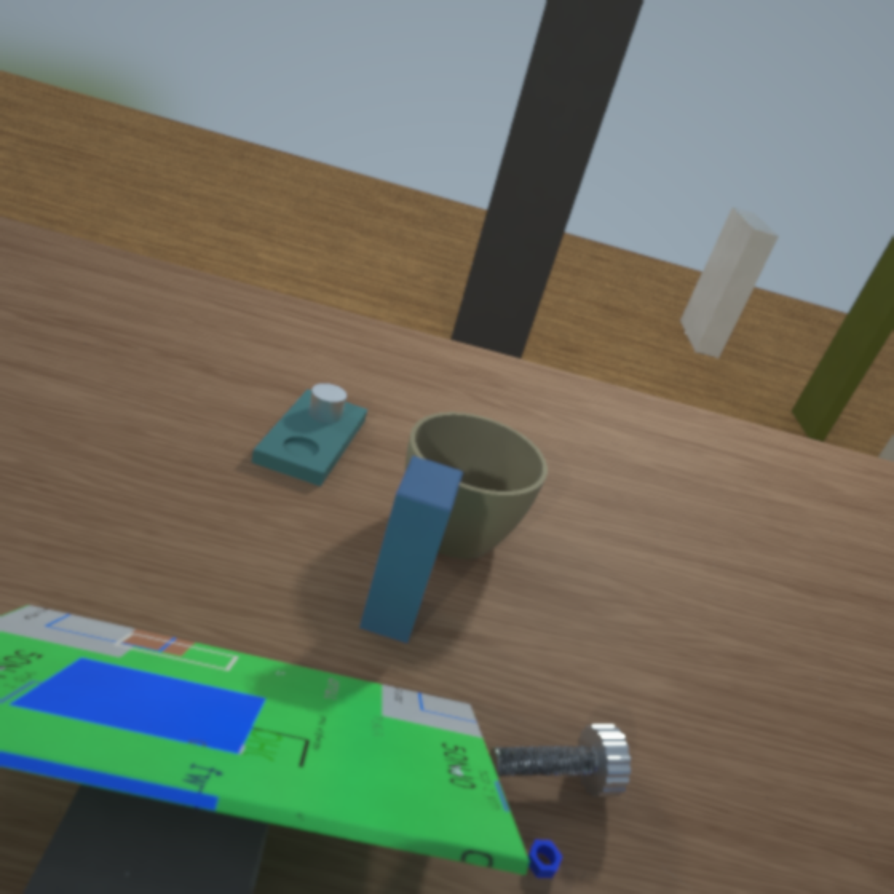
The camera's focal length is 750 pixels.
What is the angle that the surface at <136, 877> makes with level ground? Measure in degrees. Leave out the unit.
0
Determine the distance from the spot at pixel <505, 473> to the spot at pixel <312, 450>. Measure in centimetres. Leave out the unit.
10.3
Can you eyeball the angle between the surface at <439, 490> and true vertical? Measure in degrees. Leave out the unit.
90
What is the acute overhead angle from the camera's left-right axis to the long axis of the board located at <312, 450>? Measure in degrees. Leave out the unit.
78
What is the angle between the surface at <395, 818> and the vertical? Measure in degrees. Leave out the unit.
56
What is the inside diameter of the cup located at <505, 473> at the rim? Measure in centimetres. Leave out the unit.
6.3
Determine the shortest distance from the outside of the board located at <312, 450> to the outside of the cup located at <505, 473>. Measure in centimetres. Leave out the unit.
4.3
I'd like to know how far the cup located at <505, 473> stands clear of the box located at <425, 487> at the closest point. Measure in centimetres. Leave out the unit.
2.3
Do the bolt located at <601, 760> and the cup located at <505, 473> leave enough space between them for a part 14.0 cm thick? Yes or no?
no
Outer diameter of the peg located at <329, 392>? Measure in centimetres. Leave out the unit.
1.9
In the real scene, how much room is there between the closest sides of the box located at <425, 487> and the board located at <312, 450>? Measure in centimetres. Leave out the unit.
7.2
